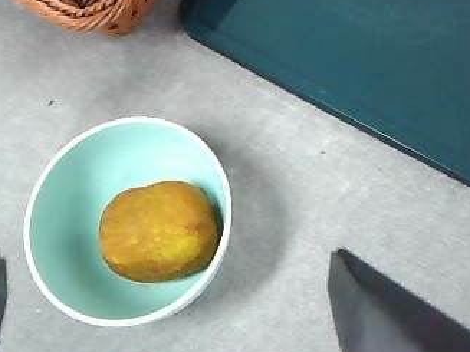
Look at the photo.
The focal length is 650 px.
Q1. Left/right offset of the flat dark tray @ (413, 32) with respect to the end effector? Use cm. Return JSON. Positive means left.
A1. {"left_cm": -15.9}

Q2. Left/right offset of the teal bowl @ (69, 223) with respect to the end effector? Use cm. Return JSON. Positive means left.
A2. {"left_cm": 5.8}

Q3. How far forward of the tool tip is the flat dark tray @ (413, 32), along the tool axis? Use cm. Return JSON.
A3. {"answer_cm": 30.5}

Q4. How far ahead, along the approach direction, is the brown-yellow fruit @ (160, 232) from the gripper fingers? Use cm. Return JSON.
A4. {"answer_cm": 21.0}

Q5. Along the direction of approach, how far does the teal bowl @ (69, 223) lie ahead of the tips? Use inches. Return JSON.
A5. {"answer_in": 9.4}

